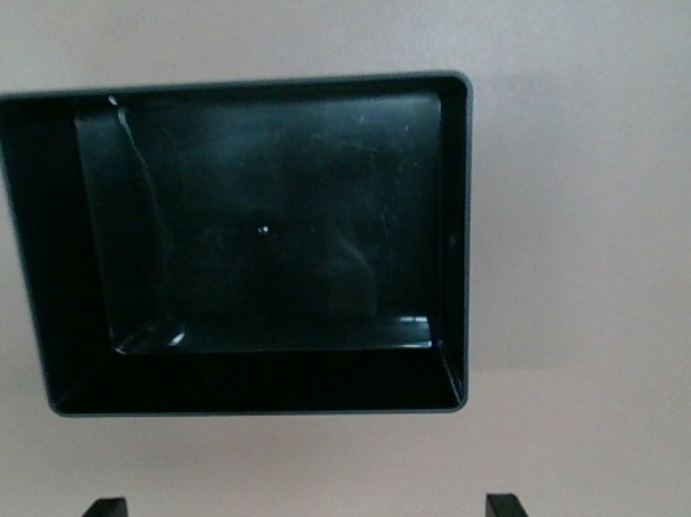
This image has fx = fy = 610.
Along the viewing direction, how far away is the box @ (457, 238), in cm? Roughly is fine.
45 centimetres
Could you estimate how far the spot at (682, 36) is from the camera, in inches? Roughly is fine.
18 inches
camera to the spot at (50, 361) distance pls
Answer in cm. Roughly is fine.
47 centimetres
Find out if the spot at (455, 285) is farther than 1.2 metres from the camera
no
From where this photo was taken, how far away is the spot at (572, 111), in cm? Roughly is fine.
48 centimetres
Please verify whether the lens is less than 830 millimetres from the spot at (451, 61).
yes
